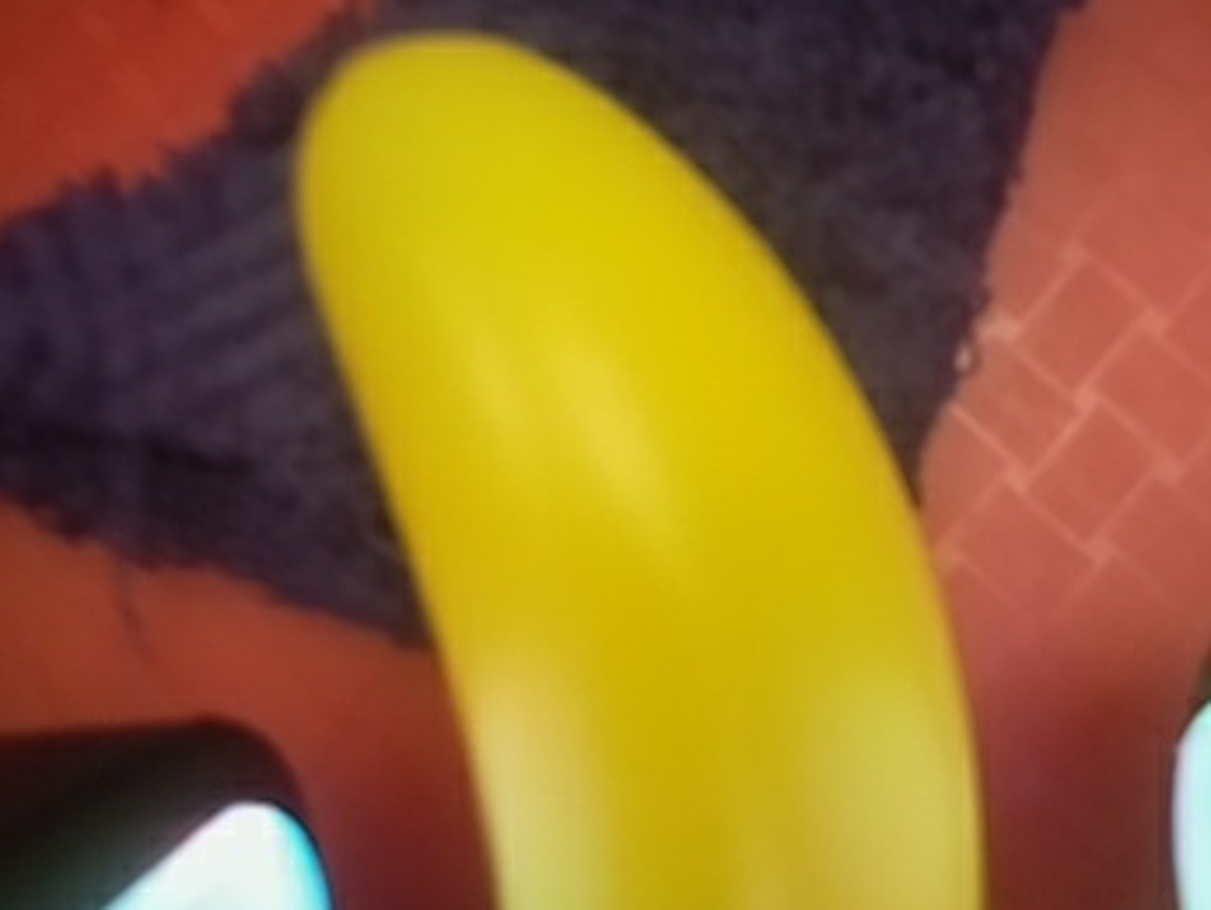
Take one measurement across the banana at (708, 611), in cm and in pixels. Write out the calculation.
Physical span ≈ 2.5 cm
Opposite edges: (441, 662), (930, 569)
Apparent span = √((930 − 441)² + (662 − 569)²) = 498 px
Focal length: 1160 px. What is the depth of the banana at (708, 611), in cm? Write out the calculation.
Depth = focal length × physical span ÷ apparent span = 1160 × 2.5 ÷ 498 = 5.8 cm
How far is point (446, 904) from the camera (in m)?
0.083
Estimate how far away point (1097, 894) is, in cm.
8.1
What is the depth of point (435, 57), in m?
0.063
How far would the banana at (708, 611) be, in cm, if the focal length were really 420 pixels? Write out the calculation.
Depth = focal length × physical span ÷ apparent span = 420 × 2.5 ÷ 498 = 2.1 cm
